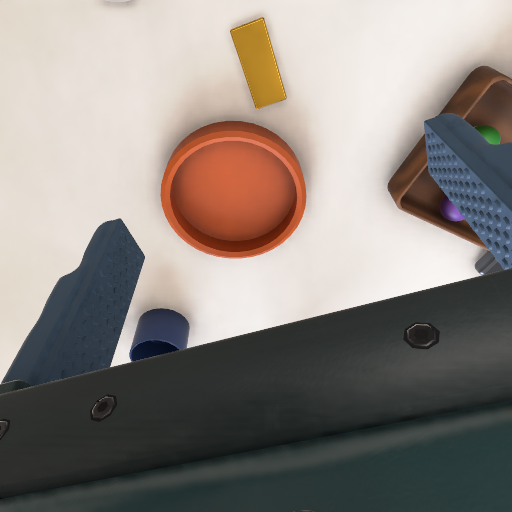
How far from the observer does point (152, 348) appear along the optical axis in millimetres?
490

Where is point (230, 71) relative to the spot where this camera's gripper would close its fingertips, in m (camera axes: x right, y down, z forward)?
(-0.025, -0.119, 0.165)

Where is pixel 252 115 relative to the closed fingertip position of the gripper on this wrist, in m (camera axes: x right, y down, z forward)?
(-0.008, -0.092, 0.186)

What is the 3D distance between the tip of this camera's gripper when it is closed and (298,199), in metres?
0.21

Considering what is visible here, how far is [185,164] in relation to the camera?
1.173 ft

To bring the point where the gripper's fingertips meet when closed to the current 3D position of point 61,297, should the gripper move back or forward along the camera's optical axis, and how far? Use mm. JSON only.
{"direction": "back", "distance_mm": 28}

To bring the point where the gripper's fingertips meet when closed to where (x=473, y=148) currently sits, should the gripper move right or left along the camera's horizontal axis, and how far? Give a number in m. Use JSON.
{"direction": "right", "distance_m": 0.054}

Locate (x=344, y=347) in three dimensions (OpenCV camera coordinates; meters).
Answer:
(0.013, 0.013, 0.061)

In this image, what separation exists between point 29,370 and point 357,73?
0.31 meters

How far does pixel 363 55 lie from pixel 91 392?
0.32m

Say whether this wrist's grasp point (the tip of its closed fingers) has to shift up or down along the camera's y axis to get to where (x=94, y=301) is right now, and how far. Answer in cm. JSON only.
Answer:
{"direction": "down", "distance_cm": 3.6}

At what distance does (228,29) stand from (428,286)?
326 millimetres

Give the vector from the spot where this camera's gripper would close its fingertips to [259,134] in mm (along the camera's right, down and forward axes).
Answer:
(-2, -74, 175)

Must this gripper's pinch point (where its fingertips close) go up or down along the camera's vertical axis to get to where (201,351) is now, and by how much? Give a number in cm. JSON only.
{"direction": "down", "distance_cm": 3.8}

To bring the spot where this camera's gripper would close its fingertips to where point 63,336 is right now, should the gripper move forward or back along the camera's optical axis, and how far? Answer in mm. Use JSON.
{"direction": "back", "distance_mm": 42}

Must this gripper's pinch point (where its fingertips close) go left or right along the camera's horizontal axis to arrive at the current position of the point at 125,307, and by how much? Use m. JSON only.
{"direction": "left", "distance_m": 0.049}

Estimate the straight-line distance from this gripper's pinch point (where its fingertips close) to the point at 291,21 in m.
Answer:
0.21

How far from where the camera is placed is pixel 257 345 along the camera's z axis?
0.218 feet

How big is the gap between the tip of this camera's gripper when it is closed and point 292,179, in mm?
224

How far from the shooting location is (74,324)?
11.3cm
